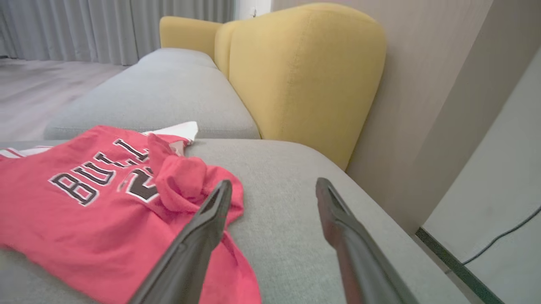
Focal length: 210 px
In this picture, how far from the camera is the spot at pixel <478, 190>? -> That's 59.1 cm.
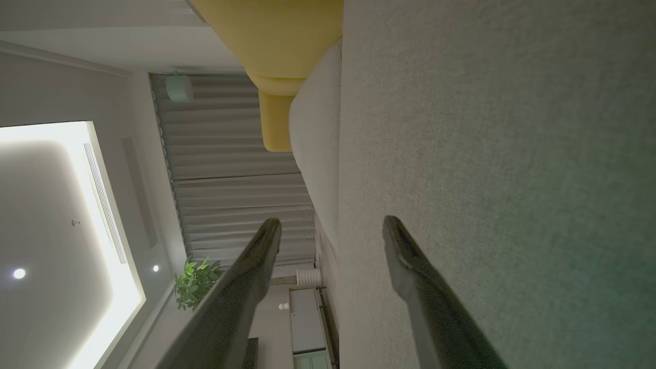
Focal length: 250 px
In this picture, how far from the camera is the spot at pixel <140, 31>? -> That's 149.7 cm.
